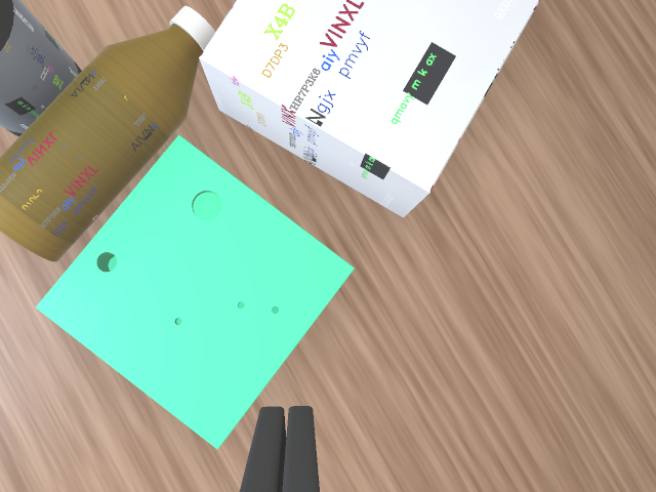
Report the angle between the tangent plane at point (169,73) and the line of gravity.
about 45 deg
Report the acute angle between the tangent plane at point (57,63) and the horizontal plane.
about 90 deg
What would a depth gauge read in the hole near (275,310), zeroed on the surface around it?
about 0.3 inches
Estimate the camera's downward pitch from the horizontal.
about 83 deg
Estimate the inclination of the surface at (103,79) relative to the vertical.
about 77 deg
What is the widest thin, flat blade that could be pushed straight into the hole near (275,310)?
about 0.2 inches
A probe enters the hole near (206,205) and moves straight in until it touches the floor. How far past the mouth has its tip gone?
about 0.2 inches
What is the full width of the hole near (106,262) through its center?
about 0.5 inches
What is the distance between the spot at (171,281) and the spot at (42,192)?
about 3.5 inches
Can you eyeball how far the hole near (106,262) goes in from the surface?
about 0.9 inches
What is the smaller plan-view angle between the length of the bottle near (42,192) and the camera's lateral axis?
about 50 deg
